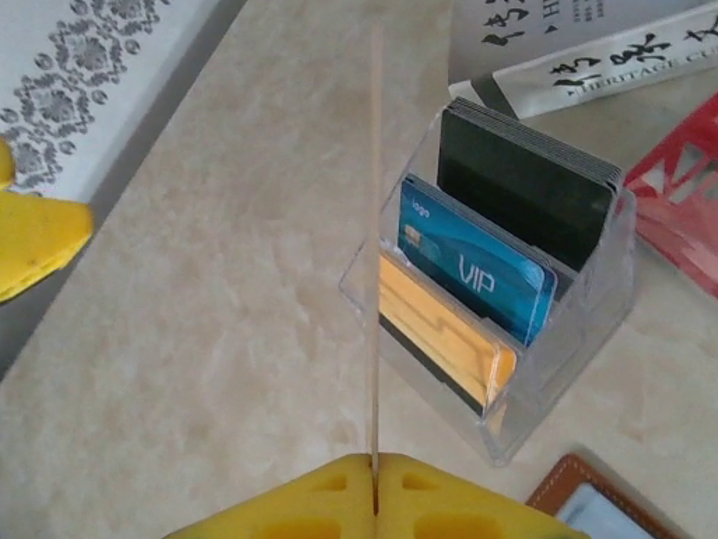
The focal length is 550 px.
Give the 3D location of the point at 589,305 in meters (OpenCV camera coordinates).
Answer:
(0.093, 0.015, 0.219)

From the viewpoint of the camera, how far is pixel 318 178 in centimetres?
38.2

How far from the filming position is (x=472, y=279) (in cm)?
23.7

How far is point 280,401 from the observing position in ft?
1.08

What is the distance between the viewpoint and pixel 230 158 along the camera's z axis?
1.486 feet

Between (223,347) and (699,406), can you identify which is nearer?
(699,406)

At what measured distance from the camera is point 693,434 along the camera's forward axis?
207 millimetres

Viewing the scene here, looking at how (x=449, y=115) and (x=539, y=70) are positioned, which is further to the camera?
(x=539, y=70)

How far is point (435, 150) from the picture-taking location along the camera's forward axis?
0.840 feet

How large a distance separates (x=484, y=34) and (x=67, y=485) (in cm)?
43.0

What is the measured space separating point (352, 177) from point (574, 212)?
188 mm

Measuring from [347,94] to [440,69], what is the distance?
0.07m

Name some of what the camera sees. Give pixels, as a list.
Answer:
- thin tan held card [377, 244]

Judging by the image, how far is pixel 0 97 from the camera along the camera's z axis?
49.6cm

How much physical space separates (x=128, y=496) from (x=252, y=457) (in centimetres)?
11.7

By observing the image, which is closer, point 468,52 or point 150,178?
point 468,52

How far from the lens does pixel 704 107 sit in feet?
0.78

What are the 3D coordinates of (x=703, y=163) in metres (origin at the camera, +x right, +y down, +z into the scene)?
(0.147, -0.045, 0.231)
